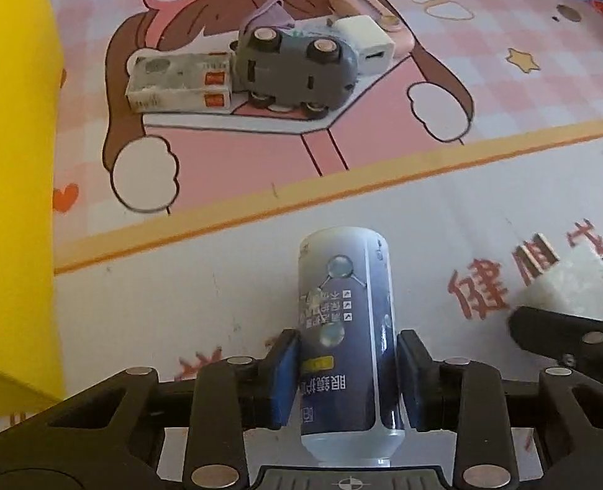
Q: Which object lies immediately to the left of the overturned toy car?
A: A small white and red box
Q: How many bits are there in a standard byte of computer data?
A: Eight
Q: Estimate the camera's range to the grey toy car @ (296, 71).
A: 8.4 inches
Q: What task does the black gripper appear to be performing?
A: Grasping a small bottle
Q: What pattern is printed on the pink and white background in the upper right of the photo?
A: A checked gingham pattern
